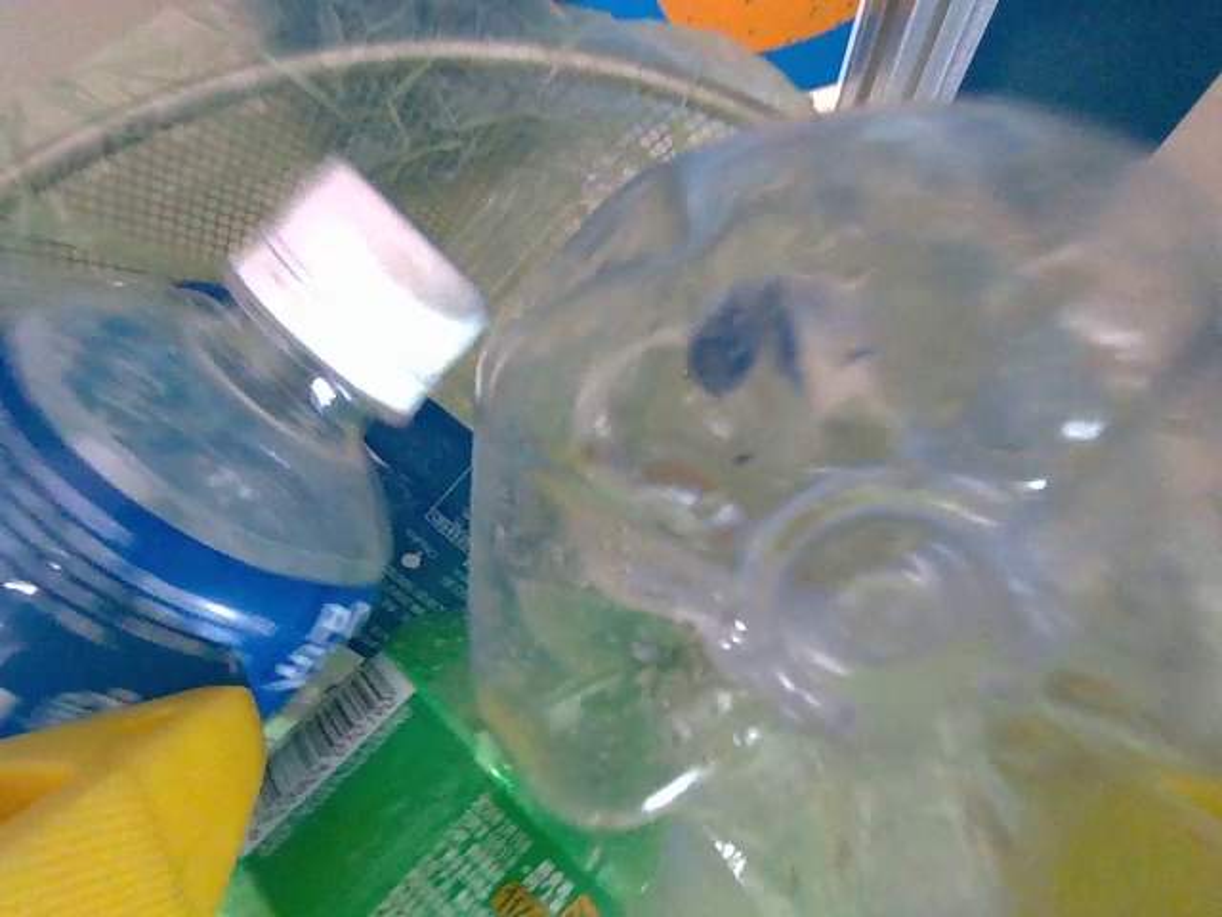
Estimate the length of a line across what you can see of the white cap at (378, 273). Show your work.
True size ≈ 2.0 cm
Endpoints: (309, 349), (418, 231)
Size in the image = √((418 - 309)² + (349 - 231)²) = 161 px
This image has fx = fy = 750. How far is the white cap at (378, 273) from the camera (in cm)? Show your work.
Distance = focal length × true size / size in the image = 750 × 2.0 / 161 = 9.3 cm
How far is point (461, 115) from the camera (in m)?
0.183
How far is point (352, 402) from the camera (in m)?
0.097
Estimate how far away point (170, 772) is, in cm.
7.6
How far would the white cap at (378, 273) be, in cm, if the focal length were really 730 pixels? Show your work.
Distance = focal length × true size / size in the image = 730 × 2.0 / 161 = 9.1 cm
